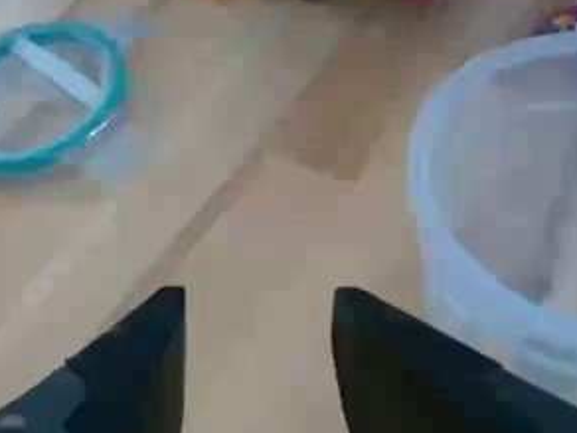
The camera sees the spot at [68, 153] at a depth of 29.8 cm.
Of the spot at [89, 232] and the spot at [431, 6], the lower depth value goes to the spot at [89, 232].
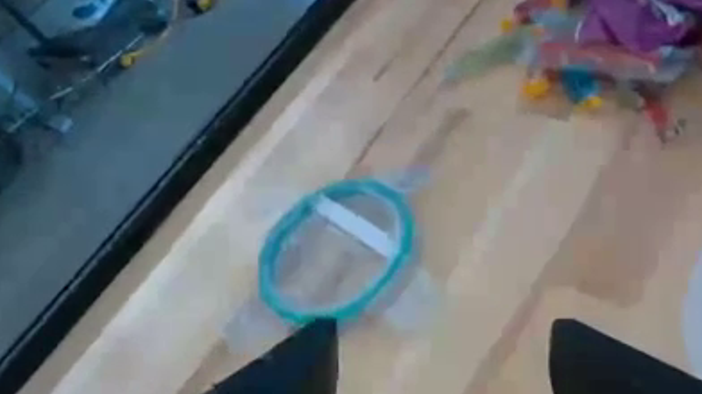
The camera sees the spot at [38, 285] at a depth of 180.1 cm.
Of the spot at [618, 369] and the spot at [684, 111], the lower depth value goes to the spot at [618, 369].
